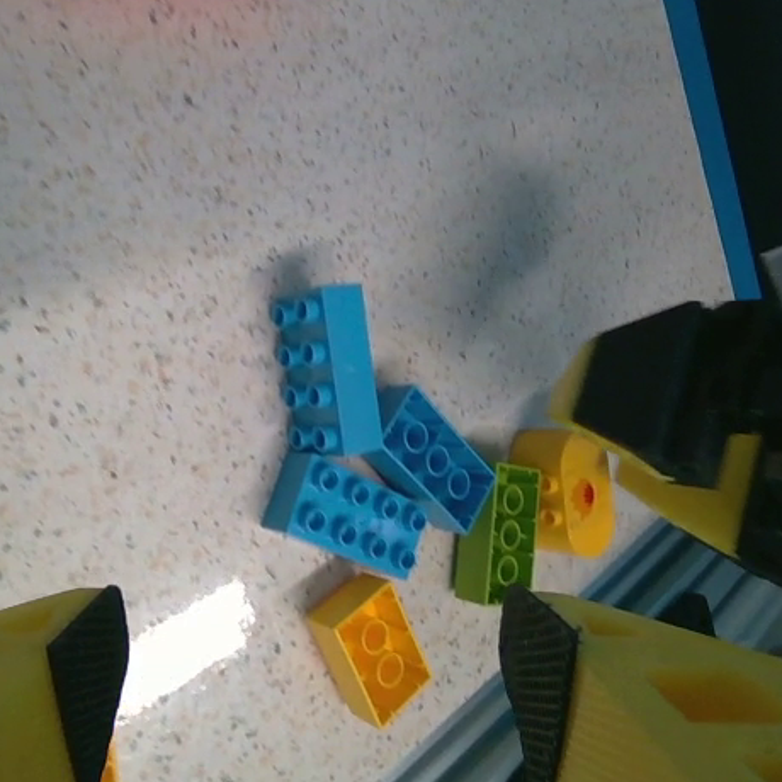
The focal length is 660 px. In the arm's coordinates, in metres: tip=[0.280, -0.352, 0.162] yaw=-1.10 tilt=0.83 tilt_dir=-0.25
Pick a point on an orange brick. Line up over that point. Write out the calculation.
Orange brick: at (374, 646)
Going straight down, the gripper lands at: (50, 526)
Offset right in the image ~ 0.120 m
Offset up in the image ~ -0.051 m
Image right, in the arm's axes = (cos(yaw), sin(yaw)) = (cos(-1.10), sin(-1.10)) = (0.454, -0.891)
Image up, in the arm's axes = (-sin(yaw), cos(yaw)) = (0.891, 0.454)
Move = offset right * image right + offset up * image up = 0.120 * (0.454, -0.891) + (-0.051) * (0.891, 0.454) = (0.009, -0.130) m
Target = tip + move = (0.280, -0.352) + (0.009, -0.130) = (0.289, -0.482) m
Length of the move = sqrt(0.009**2 + (-0.130)**2) = 0.130 m
Lined up to begin with (within 0.02 m)? 0.130 >= 0.02, so no
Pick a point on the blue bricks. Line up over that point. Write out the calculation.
Blue bricks: at (347, 515)
Going straight down, the gripper lands at: (50, 526)
Offset right in the image ~ 0.106 m
Offset up in the image ~ 0.000 m
Image right, in the arm's axes = (cos(yaw), sin(yaw)) = (cos(-1.10), sin(-1.10)) = (0.454, -0.891)
Image up, in the arm's axes = (-sin(yaw), cos(yaw)) = (0.891, 0.454)
Move = offset right * image right + offset up * image up = 0.106 * (0.454, -0.891) + 0.000 * (0.891, 0.454) = (0.048, -0.094) m
Target = tip + move = (0.280, -0.352) + (0.048, -0.094) = (0.328, -0.446) m
Length of the move = sqrt(0.048**2 + (-0.094)**2) = 0.106 m
Lined up to begin with (within 0.02 m)? 0.106 >= 0.02, so no
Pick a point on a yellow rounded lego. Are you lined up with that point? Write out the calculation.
Yellow rounded lego: at (565, 490)
Going straight down, the gripper lands at: (50, 526)
Offset right in the image ~ 0.227 m
Offset up in the image ~ 0.008 m
Image right, in the arm's axes = (cos(yaw), sin(yaw)) = (cos(-1.10), sin(-1.10)) = (0.454, -0.891)
Image up, in the arm's axes = (-sin(yaw), cos(yaw)) = (0.891, 0.454)
Move = offset right * image right + offset up * image up = 0.227 * (0.454, -0.891) + 0.008 * (0.891, 0.454) = (0.110, -0.199) m
Target = tip + move = (0.280, -0.352) + (0.110, -0.199) = (0.390, -0.551) m
Length of the move = sqrt(0.110**2 + (-0.199)**2) = 0.227 m
Lined up (within 0.02 m)? 0.227 >= 0.02, so no
